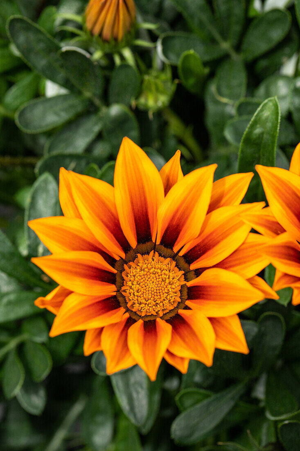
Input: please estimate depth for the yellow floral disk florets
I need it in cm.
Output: 21.2
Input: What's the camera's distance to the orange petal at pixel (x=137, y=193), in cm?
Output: 19.6
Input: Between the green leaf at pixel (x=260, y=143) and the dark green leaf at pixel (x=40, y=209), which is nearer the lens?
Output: green leaf
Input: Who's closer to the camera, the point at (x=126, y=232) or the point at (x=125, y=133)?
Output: point at (x=126, y=232)
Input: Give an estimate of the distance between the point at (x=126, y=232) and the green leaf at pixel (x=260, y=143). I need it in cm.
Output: 5.2
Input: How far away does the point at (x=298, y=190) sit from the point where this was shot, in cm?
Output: 18.7
